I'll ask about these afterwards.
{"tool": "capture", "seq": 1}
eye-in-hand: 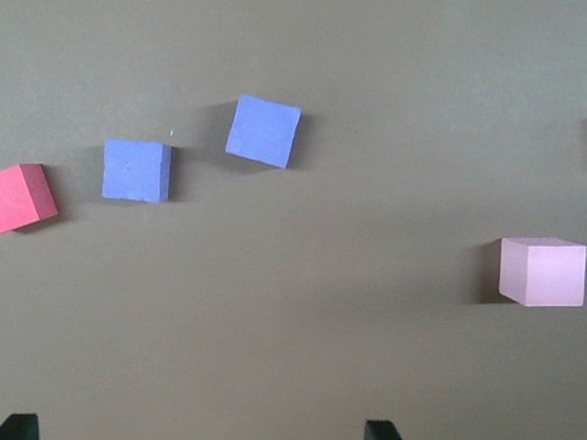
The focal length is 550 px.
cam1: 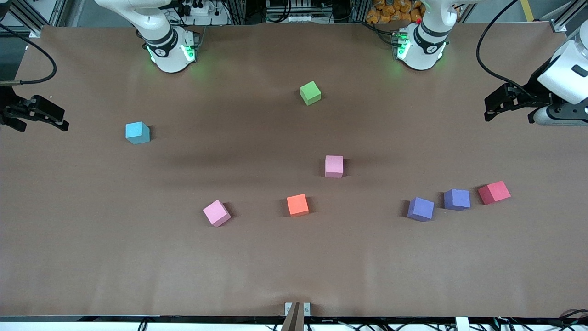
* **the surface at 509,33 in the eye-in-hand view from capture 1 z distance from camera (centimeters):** 62.2
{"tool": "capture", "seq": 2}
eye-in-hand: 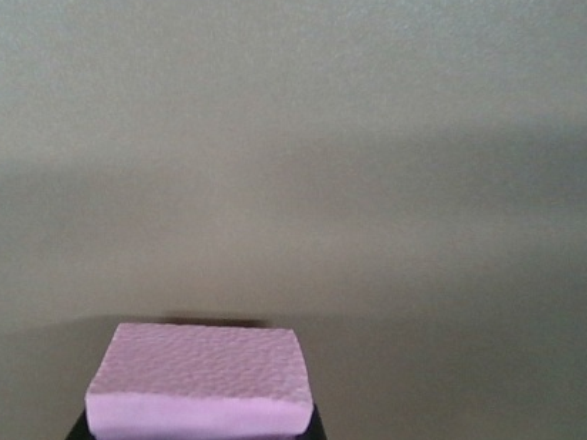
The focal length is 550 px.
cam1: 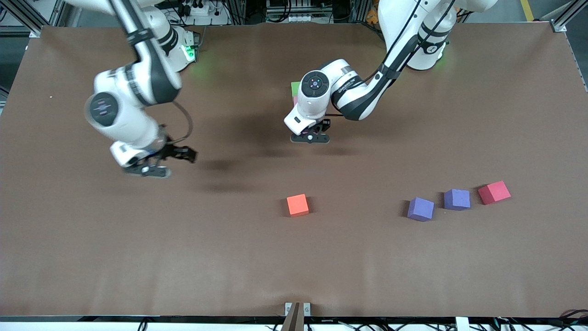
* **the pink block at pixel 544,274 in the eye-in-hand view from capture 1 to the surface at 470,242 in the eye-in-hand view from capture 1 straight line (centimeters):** 8.6
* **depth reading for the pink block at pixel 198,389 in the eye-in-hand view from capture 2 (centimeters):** 13.7
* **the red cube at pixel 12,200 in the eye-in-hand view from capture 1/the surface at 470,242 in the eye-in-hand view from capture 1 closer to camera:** red cube at pixel 12,200 in the eye-in-hand view from capture 1
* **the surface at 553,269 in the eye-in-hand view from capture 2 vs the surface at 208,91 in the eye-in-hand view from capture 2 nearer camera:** surface at 208,91 in the eye-in-hand view from capture 2
